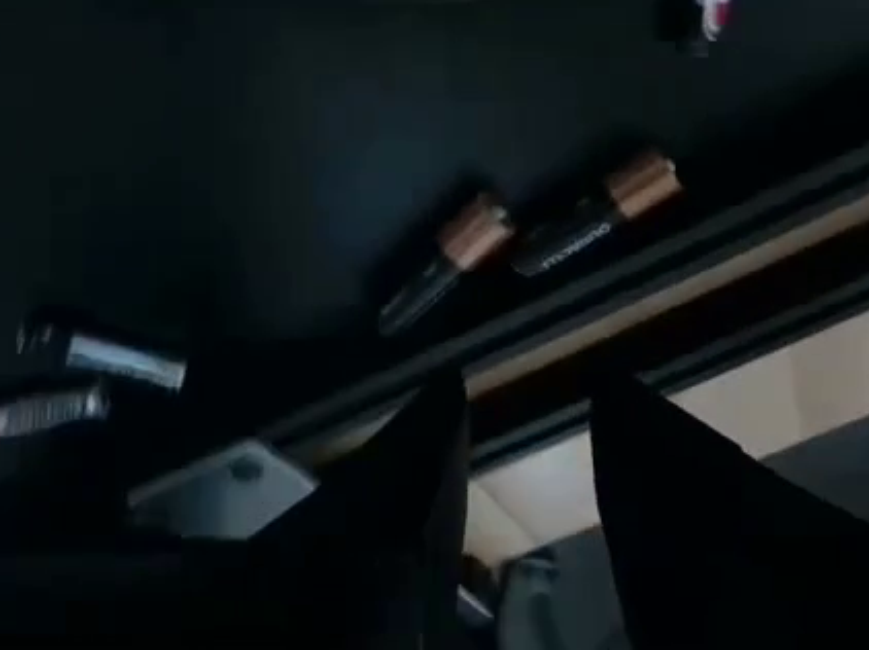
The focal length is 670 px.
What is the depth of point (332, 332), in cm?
20.0
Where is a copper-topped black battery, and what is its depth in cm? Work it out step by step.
Position in the image: (639, 186)
Edge pixels: (513, 262), (671, 165)
Size in the image = sqrt((671 - 513)^2 + (262 - 165)^2) = 185 px
Real size: about 4.8 cm
Depth = focal length * real size / size in the image = 670 * 4.8 / 185 = 17.4 cm
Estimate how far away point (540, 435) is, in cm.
22.5
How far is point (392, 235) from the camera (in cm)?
18.0
